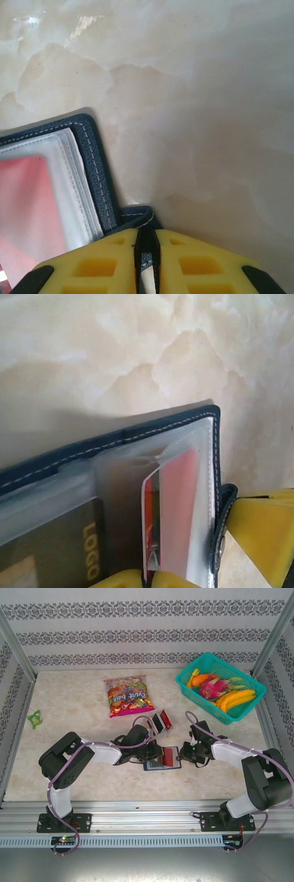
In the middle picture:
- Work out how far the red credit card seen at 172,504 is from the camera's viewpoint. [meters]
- That's 0.119 m.
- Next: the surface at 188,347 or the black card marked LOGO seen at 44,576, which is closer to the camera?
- Looks like the black card marked LOGO seen at 44,576.
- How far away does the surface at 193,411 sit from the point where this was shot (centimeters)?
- The camera is 13.7 cm from the surface at 193,411.
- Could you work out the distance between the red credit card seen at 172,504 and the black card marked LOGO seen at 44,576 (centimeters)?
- Just about 5.1 cm.
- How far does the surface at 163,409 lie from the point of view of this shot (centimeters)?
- Its depth is about 12.4 cm.
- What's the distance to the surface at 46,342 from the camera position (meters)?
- Estimated at 0.085 m.
